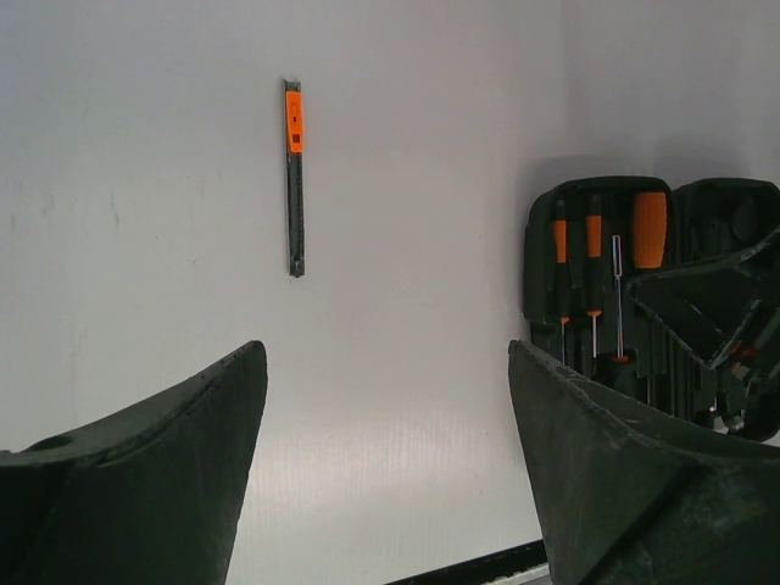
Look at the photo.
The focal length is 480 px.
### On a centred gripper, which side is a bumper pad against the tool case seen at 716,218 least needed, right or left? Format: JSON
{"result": "left"}

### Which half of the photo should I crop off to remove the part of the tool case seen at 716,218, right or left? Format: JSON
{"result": "right"}

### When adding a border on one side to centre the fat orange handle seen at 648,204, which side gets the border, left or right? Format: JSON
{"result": "right"}

